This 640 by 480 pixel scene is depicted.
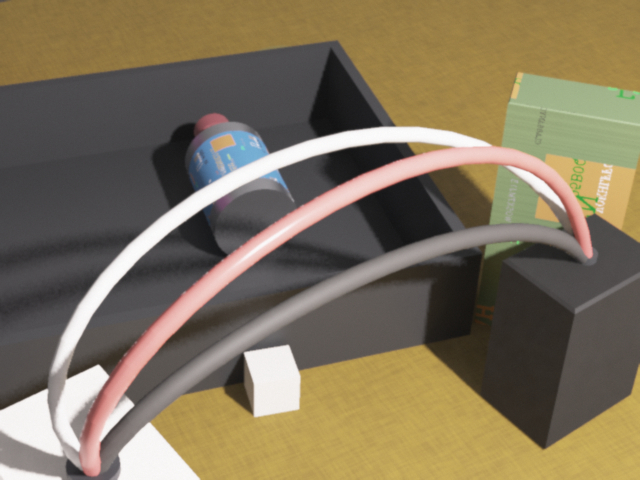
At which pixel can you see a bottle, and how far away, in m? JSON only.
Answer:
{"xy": [248, 200], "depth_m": 0.896}

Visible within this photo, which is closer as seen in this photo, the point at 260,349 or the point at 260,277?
the point at 260,349

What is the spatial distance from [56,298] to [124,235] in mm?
85

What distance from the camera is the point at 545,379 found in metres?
0.766

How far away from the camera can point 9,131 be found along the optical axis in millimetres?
994

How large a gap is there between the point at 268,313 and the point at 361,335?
289mm

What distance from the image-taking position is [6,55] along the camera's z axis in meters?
1.159

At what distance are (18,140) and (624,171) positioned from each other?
0.493 m

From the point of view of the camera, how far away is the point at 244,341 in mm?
552

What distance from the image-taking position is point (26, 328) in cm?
86.4

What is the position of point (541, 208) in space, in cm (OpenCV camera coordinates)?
(14.6, -2.1, 81.4)

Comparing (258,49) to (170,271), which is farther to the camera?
(258,49)

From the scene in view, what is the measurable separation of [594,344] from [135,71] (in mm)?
449

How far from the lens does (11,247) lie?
93.3cm

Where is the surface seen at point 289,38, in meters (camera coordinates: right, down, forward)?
(-0.030, -0.197, 1.203)

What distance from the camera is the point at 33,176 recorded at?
1005 mm

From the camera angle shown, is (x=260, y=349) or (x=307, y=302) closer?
(x=307, y=302)

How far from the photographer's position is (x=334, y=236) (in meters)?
0.957
